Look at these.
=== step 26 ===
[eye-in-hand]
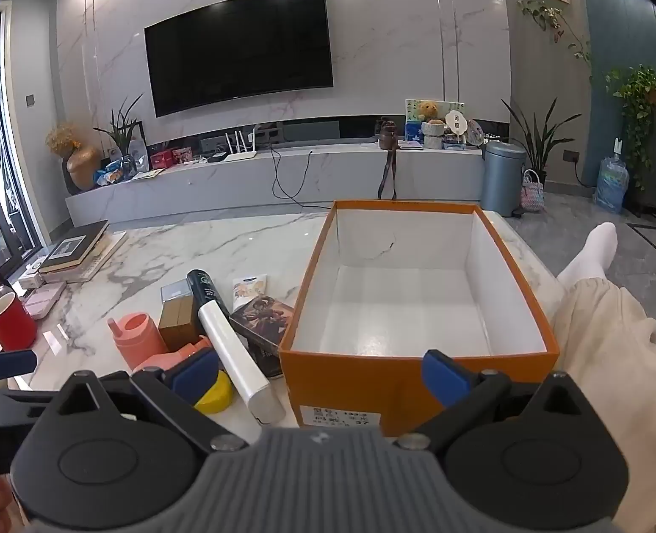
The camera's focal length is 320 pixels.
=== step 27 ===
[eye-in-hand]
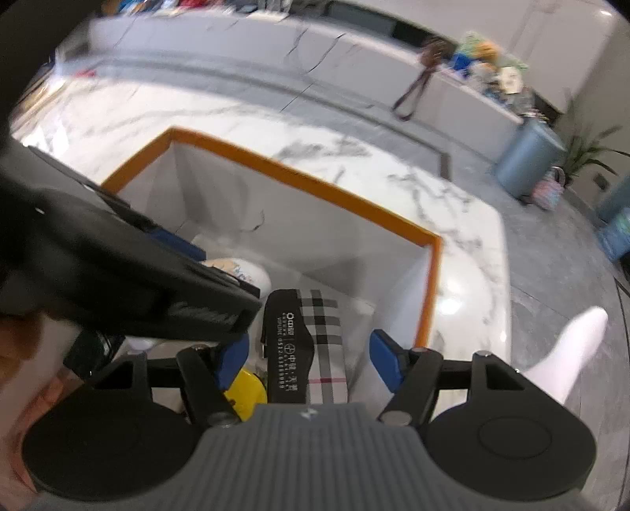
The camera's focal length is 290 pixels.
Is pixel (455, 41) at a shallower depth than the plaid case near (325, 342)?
No
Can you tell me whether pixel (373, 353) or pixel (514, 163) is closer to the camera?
Pixel (373, 353)
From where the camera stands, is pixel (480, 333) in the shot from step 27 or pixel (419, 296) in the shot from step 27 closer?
Pixel (419, 296) in the shot from step 27
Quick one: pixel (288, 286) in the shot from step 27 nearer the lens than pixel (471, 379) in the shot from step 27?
No
